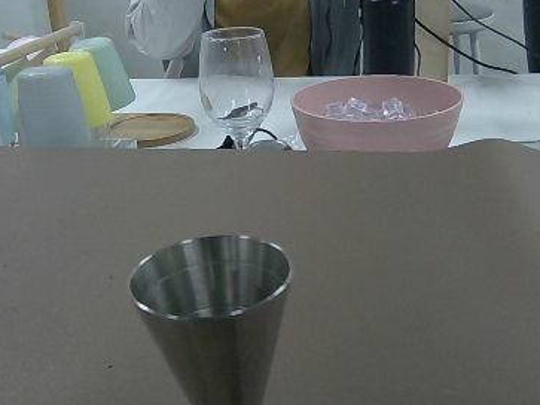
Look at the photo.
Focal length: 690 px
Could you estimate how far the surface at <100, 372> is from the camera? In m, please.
0.346 m, roughly.
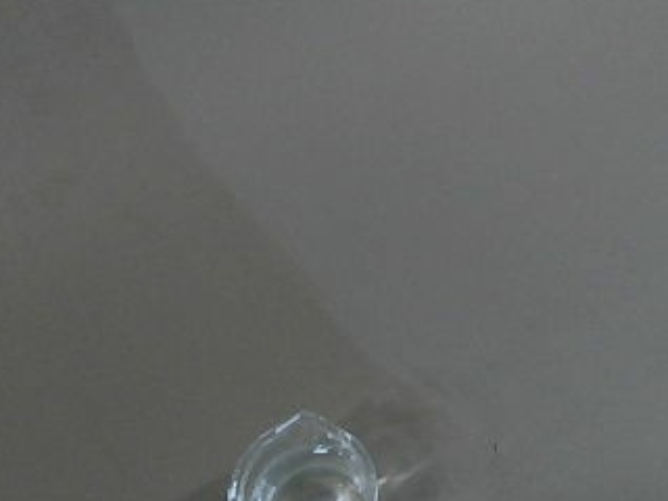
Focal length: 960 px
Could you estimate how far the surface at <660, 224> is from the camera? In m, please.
0.417 m, roughly.
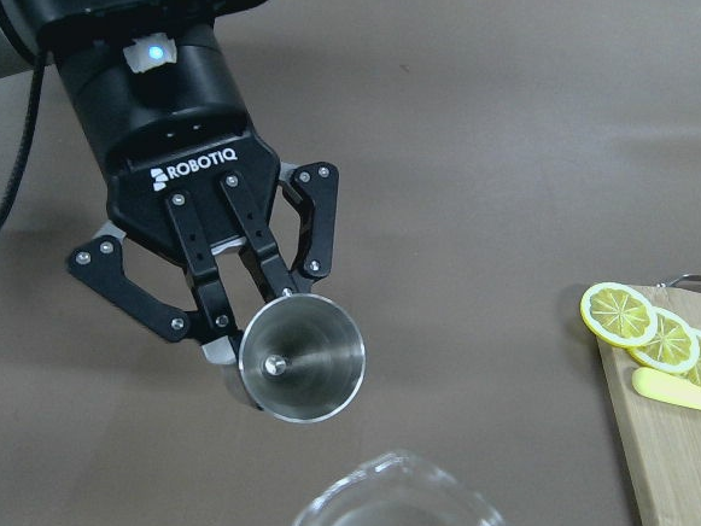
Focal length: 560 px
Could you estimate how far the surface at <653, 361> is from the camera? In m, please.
0.424 m, roughly.
